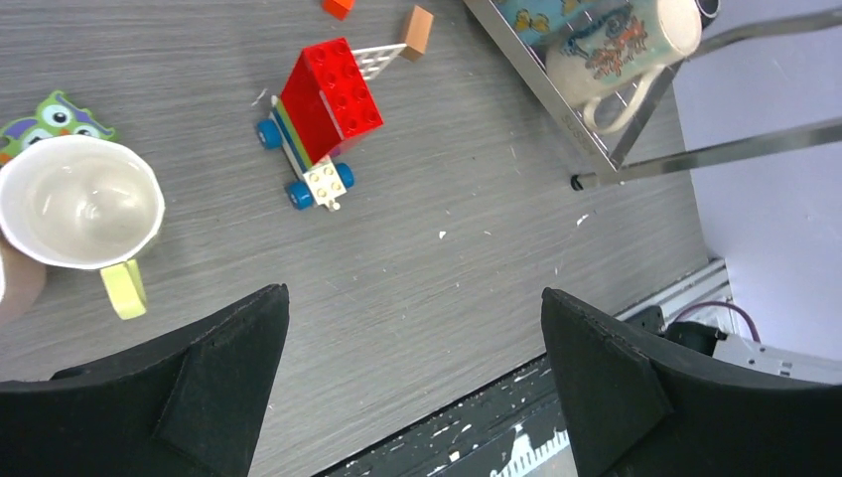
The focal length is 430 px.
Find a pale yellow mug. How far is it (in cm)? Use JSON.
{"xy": [84, 204], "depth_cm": 27.9}
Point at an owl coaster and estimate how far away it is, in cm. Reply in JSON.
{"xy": [54, 114], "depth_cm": 32.7}
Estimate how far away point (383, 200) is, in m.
0.472
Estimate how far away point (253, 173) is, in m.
0.411
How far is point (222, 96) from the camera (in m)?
0.400
